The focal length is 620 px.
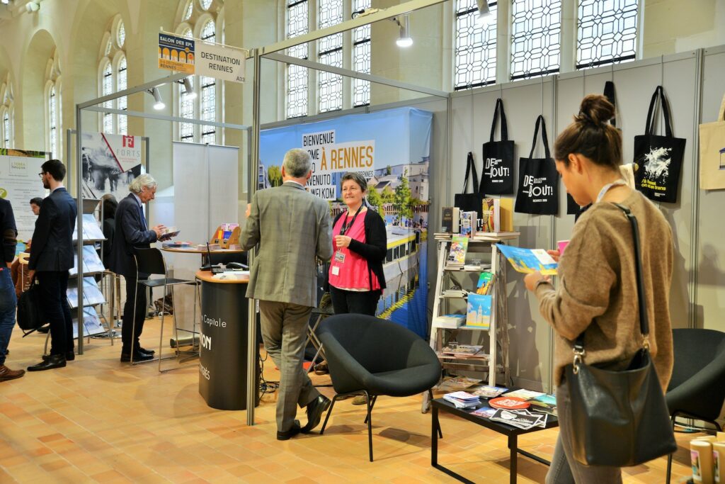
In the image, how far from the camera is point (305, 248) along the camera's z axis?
384 centimetres

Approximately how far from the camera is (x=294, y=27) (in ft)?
32.9

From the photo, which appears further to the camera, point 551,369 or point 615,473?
point 551,369

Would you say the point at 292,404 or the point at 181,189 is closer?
the point at 292,404

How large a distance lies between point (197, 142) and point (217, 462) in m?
9.53

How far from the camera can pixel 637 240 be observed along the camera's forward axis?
163cm

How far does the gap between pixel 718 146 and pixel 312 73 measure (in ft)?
21.5

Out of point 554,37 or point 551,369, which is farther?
point 554,37

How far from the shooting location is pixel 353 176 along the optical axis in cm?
475

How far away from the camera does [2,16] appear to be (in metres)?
17.7

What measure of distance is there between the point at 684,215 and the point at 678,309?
2.09 ft

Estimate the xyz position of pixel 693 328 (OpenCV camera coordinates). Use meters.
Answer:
(2.10, 0.55, 3.96)

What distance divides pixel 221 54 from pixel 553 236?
2771 millimetres

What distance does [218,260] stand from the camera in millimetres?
6590

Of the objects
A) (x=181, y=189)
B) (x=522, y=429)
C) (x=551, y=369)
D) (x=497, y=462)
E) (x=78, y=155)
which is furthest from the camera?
(x=181, y=189)

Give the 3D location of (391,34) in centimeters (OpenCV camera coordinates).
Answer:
(35, -250, 753)

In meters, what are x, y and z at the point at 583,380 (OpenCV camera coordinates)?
(0.58, 0.37, 1.64)

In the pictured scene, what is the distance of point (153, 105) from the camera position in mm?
12703

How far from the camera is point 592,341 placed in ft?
5.56

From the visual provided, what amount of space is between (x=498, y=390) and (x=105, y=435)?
248cm

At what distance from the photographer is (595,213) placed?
1.65 meters

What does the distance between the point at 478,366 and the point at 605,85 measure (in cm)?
227

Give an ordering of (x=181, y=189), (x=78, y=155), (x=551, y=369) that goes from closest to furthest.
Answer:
(x=551, y=369) → (x=78, y=155) → (x=181, y=189)
